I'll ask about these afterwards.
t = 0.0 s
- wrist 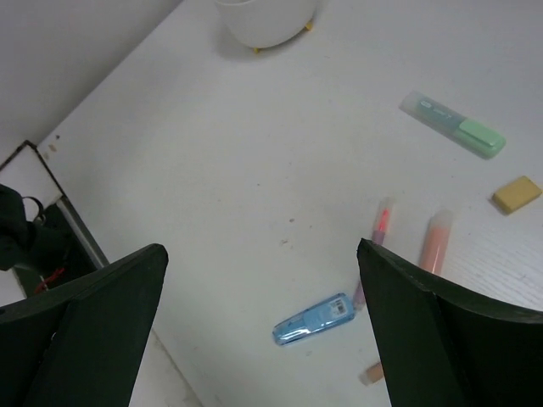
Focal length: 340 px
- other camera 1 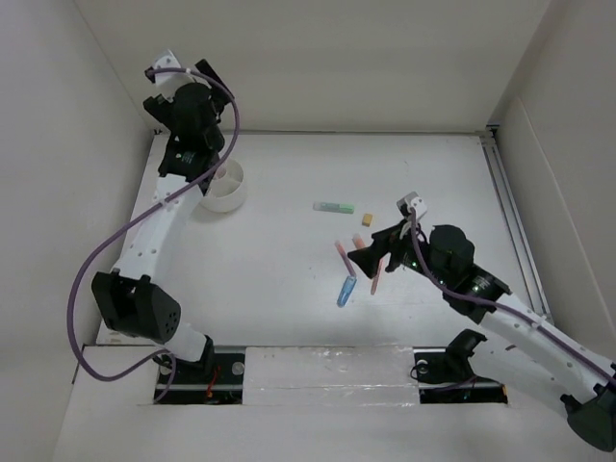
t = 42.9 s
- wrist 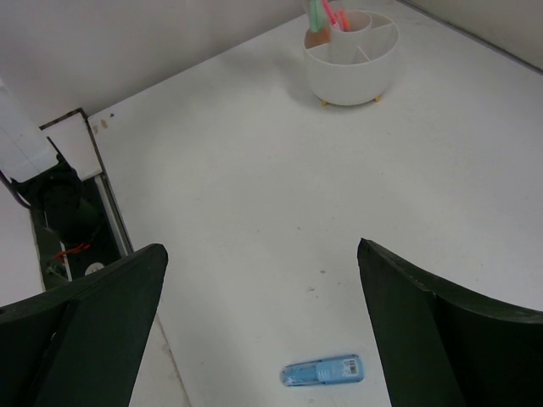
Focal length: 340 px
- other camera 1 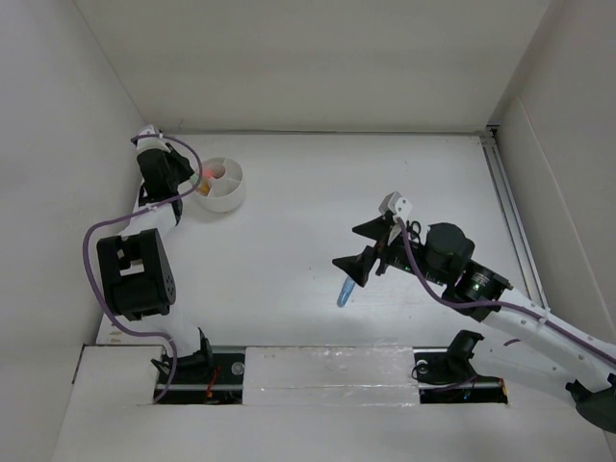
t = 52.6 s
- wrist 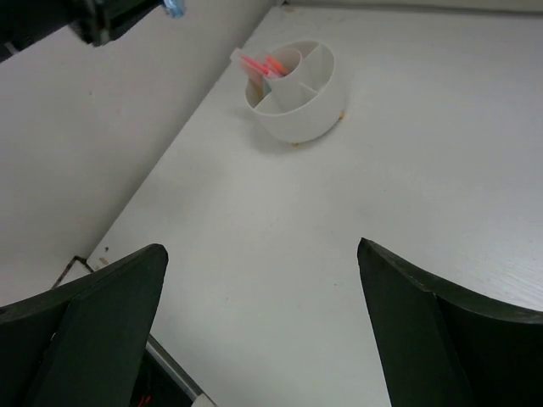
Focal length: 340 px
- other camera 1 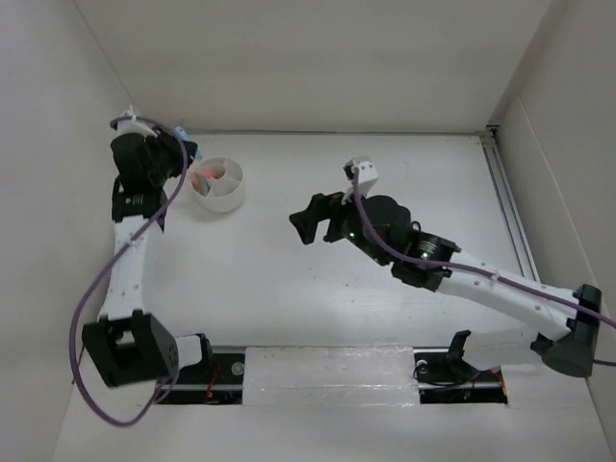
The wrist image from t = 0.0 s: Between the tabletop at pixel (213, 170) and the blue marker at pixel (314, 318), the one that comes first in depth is the blue marker.
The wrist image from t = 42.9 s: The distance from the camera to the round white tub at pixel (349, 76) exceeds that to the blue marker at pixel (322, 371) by 15 centimeters.
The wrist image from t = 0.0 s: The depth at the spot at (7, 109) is 61 centimeters.
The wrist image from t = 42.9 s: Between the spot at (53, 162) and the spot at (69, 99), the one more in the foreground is the spot at (53, 162).
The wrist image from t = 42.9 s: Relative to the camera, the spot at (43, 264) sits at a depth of 49 centimeters.
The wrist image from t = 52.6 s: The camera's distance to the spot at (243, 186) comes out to 58 centimeters.
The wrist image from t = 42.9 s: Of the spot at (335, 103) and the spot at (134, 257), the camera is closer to the spot at (134, 257).
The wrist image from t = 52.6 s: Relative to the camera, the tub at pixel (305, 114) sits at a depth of 48 centimeters.
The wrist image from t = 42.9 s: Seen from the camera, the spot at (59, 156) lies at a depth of 41 centimeters.
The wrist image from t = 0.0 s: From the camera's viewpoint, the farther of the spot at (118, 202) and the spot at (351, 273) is the spot at (118, 202).
